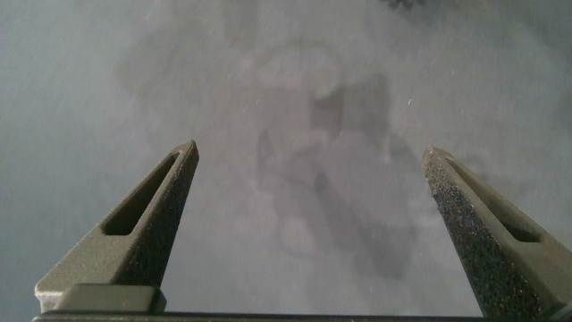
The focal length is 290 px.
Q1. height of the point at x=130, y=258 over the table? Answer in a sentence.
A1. Its height is 7.0 in.

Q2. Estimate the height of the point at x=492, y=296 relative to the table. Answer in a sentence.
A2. Its height is 6.3 in.

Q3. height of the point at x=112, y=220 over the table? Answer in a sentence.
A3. Its height is 6.6 in.

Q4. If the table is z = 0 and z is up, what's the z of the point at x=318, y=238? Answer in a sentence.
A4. It's 0.0 in up.

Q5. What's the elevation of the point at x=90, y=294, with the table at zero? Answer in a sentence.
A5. Its height is 7.4 in.

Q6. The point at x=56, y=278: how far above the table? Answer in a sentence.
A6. It's 7.3 in up.

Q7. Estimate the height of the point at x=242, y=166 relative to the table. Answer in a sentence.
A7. Its height is 0.0 in.

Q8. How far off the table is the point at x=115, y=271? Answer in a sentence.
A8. It's 7.2 in up.

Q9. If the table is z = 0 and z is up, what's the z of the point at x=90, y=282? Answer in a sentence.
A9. It's 7.3 in up.

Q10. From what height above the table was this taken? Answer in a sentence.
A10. The camera is at 9.3 in.

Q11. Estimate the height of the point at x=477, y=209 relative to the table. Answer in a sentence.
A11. It's 5.8 in up.

